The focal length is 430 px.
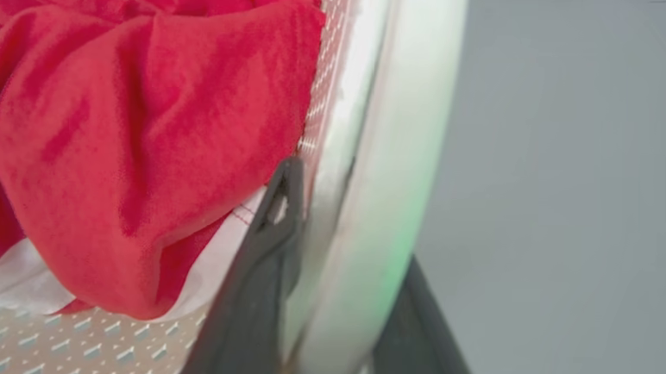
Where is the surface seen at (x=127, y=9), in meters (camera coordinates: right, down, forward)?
(-0.090, -0.078, 0.175)

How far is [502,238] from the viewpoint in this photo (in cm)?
34.8

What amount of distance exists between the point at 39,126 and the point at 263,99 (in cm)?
8.7

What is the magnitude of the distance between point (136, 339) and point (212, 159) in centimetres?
8.9

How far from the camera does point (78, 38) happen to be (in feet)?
0.53

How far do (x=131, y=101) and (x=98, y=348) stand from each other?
0.353ft

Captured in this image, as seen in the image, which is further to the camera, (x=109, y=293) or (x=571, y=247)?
(x=571, y=247)

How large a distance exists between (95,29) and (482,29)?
0.30 meters

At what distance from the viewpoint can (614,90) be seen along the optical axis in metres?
0.35

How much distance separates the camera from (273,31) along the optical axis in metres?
0.17

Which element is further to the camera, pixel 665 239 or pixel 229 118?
pixel 665 239

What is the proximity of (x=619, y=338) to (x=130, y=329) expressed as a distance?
0.35m

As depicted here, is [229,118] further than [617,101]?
No

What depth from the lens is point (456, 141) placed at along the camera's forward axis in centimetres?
35.2

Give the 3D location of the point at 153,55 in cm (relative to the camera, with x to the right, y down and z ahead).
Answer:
(-7.2, -5.3, 16.3)

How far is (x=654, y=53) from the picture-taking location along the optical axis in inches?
13.70

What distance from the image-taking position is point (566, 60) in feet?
1.15

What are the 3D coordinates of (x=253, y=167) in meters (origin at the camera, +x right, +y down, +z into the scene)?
(-0.032, -0.008, 0.170)

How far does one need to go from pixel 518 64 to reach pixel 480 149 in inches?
3.09

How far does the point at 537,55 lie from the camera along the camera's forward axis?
0.35 meters

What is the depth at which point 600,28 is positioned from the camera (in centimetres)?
34.9
